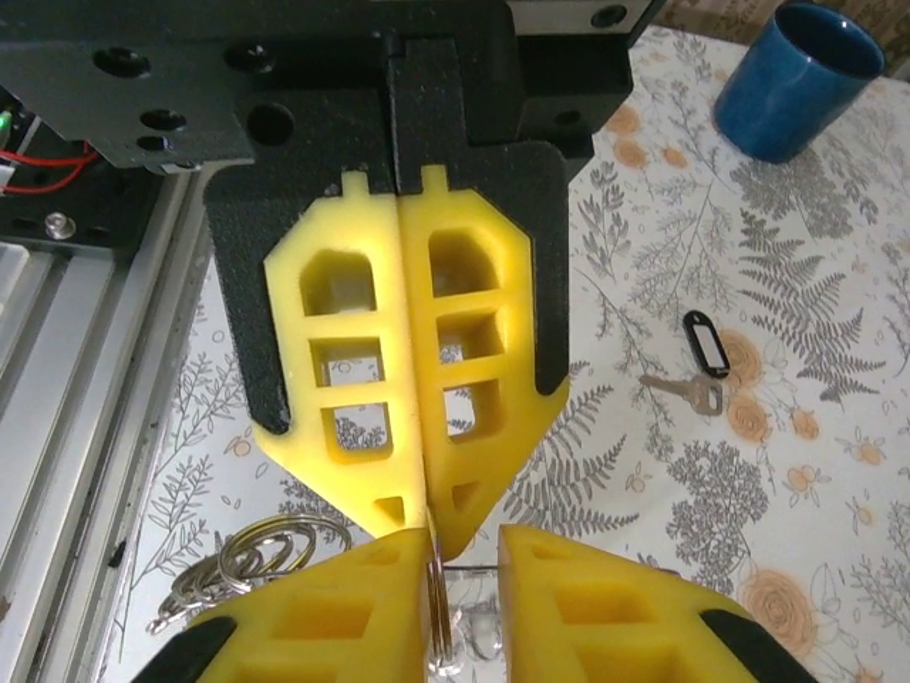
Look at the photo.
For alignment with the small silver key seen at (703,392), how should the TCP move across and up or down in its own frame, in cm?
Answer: It's 14.8 cm to the right and 9.7 cm down in the gripper's frame.
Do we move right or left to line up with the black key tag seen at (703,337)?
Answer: Hmm, right.
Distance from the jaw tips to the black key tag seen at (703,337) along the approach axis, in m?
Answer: Approximately 0.248 m.
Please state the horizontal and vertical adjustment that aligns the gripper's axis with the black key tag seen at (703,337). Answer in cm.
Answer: The sideways and vertical offset from the gripper's axis to the black key tag seen at (703,337) is 15.6 cm to the right and 7.5 cm down.
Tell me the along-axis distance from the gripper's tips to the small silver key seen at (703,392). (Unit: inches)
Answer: Something like 8.6 in.
